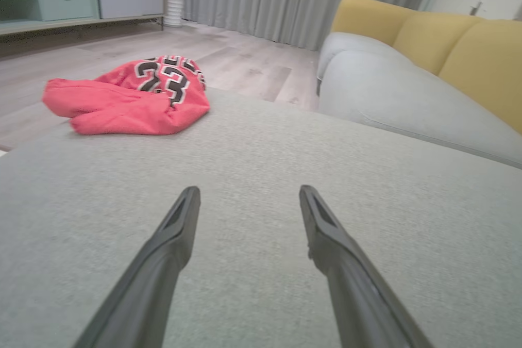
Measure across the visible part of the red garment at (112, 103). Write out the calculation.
True span ≈ 21.8 cm
Edges: (55, 114), (205, 88)
Span in pixels = √((205 - 55)² + (114 - 88)²) = 152 px
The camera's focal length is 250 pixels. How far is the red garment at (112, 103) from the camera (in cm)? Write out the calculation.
Depth = focal length × true span / span in pixels = 250 × 21.8 / 152 = 35.9 cm
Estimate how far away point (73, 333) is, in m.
0.15
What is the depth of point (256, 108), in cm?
43.3
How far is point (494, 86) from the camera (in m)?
0.96
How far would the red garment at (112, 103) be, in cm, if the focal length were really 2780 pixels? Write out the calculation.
Depth = focal length × true span / span in pixels = 2780 × 21.8 / 152 = 398.7 cm
